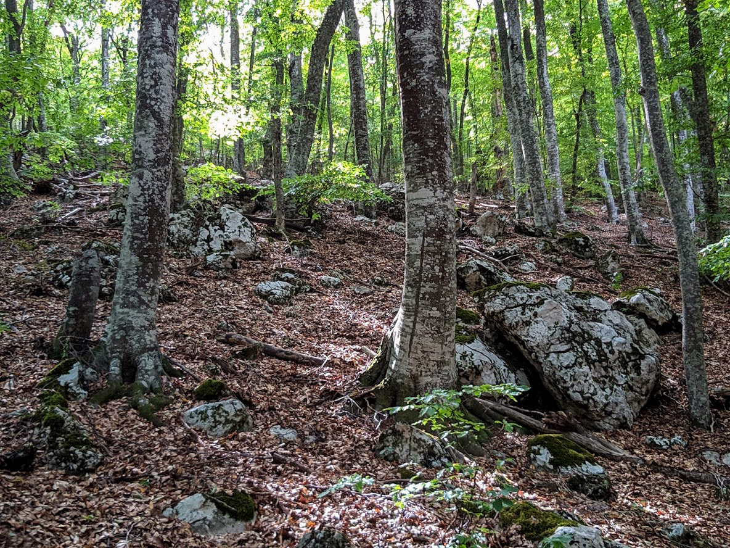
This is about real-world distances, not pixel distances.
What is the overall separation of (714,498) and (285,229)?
10136 millimetres

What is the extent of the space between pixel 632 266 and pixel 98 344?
13206 mm

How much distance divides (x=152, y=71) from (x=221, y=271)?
4659 mm

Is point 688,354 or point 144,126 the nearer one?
point 144,126

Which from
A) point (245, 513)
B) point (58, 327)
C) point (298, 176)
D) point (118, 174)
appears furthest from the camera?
point (298, 176)

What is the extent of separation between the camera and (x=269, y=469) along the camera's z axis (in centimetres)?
387

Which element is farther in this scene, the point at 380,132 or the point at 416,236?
the point at 380,132

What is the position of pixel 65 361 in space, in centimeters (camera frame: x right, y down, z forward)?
(-342, 100, 447)

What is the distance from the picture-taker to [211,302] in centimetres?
737

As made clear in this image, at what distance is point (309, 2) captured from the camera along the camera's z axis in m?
11.6

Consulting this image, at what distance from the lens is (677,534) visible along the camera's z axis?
3.56 m

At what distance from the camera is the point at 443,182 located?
4543 millimetres

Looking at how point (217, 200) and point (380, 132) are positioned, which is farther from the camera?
point (380, 132)

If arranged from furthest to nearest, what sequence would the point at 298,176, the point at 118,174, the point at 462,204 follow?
the point at 462,204
the point at 298,176
the point at 118,174

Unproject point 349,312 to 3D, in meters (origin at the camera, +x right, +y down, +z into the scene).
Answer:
(-0.33, 0.80, 8.12)

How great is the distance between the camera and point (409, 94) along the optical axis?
4590 millimetres

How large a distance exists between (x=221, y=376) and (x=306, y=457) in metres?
1.83

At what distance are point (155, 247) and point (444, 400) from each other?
3.73 meters

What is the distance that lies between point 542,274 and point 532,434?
639cm

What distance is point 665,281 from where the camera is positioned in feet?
35.2

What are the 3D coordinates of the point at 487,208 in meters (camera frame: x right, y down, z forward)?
(5.61, -2.98, 17.95)

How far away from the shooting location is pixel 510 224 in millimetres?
14273

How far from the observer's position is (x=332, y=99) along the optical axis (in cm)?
2686
